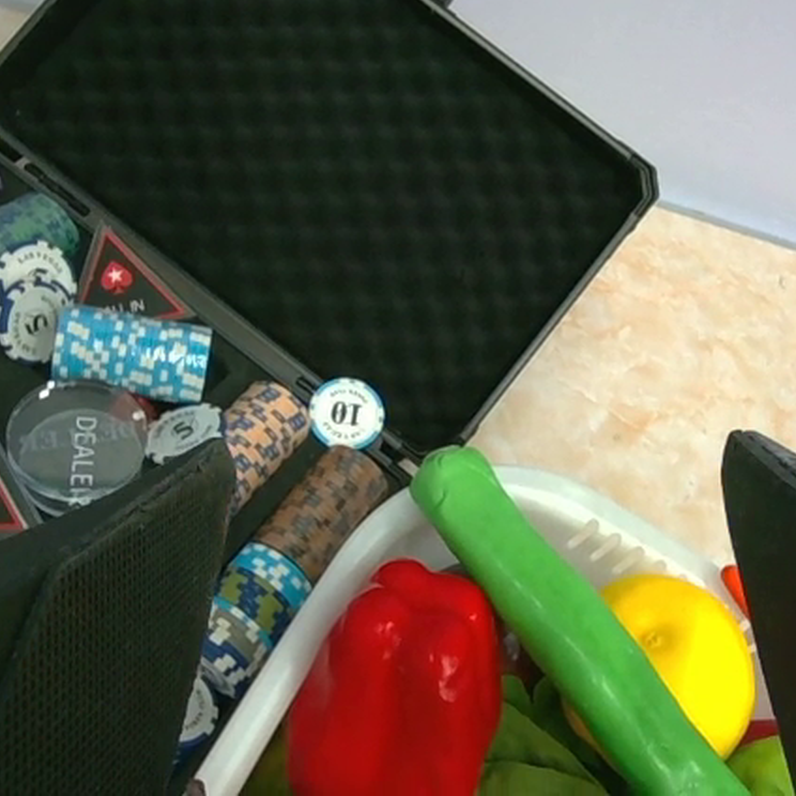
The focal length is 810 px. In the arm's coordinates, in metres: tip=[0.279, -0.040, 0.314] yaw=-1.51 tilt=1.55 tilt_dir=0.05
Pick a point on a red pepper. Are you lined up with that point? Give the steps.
Red pepper: pixel (395, 712)
Where the gripper would land if lowered straight down: (280, 686)
Gap right in the image ≈ 0.034 m
Gap up in the image ≈ -0.009 m
Image right, in the arm's axes = (cos(yaw), sin(yaw)) = (cos(-1.51), sin(-1.51)) = (0.061, -0.998)
Image up, in the arm's axes = (-sin(yaw), cos(yaw)) = (0.998, 0.061)
Move = gap right · image right + gap up · image up = 0.034 · (0.061, -0.998) + (-0.009) · (0.998, 0.061) = (-0.007, -0.034) m
Goal = tip + move = (0.279, -0.040) + (-0.007, -0.034) = (0.272, -0.074) m
Distance to move = √((-0.007)² + (-0.034)²) = 0.035 m
Lined up (within 0.02 m)? 0.035 ≥ 0.02, so no
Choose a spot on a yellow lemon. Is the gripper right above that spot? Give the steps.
Yellow lemon: pixel (676, 618)
Where the gripper would land if lowered straight down: (280, 686)
Gap right in the image ≈ 0.138 m
Gap up in the image ≈ 0.032 m
Image right, in the arm's axes = (cos(yaw), sin(yaw)) = (cos(-1.51), sin(-1.51)) = (0.061, -0.998)
Image up, in the arm's axes = (-sin(yaw), cos(yaw)) = (0.998, 0.061)
Move = gap right · image right + gap up · image up = 0.138 · (0.061, -0.998) + 0.032 · (0.998, 0.061) = (0.040, -0.136) m
Goal = tip + move = (0.279, -0.040) + (0.040, -0.136) = (0.319, -0.176) m
Distance to move = √(0.040² + (-0.136)²) = 0.142 m
Lined up (within 0.02 m)? 0.142 ≥ 0.02, so no
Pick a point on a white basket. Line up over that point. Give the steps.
White basket: pixel (611, 543)
Where the gripper would land if lowered straight down: (280, 686)
Gap right in the image ≈ 0.131 m
Gap up in the image ≈ 0.073 m
Image right, in the arm's axes = (cos(yaw), sin(yaw)) = (cos(-1.51), sin(-1.51)) = (0.061, -0.998)
Image up, in the arm's axes = (-sin(yaw), cos(yaw)) = (0.998, 0.061)
Move = gap right · image right + gap up · image up = 0.131 · (0.061, -0.998) + 0.073 · (0.998, 0.061) = (0.081, -0.126) m
Goal = tip + move = (0.279, -0.040) + (0.081, -0.126) = (0.360, -0.166) m
Distance to move = √(0.081² + (-0.126)²) = 0.150 m
Lined up to begin with (within 0.02 m)? 0.150 ≥ 0.02, so no
